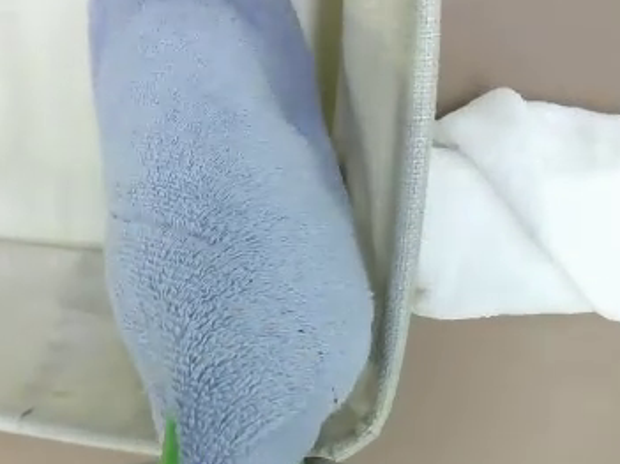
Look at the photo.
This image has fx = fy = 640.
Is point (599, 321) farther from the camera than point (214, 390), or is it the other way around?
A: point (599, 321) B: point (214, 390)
A
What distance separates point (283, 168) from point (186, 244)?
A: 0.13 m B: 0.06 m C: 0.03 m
C
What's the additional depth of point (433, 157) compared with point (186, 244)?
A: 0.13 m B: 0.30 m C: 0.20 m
A
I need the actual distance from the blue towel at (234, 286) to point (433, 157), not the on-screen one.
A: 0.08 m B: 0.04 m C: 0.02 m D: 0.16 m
D
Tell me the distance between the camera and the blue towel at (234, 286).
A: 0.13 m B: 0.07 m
A
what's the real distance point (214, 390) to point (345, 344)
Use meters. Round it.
0.03 m
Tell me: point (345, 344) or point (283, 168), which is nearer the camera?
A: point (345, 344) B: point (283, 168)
A
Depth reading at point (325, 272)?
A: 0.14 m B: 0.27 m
A
